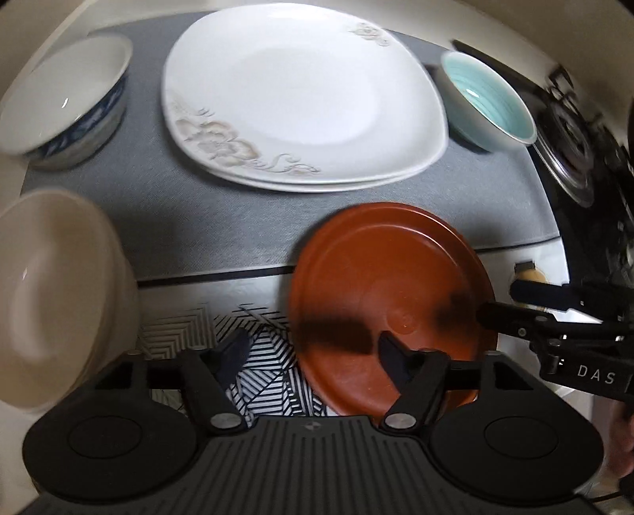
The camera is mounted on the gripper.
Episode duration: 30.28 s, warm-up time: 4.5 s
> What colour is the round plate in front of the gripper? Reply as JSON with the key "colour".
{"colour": "reddish-brown"}
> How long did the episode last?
The episode lasted 30.28 s.
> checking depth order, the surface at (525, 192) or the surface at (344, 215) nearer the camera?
the surface at (344, 215)
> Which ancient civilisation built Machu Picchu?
The Inca
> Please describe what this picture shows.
A black gripper is held over a kitchen counter set with plates and bowls, with part of a stove at the upper right.
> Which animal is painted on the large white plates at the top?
The large white plates are decorated with flowers, not an animal.
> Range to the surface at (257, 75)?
19.9 cm
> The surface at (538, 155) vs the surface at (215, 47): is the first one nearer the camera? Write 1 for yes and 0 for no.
0
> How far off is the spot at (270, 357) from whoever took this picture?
15.9 cm
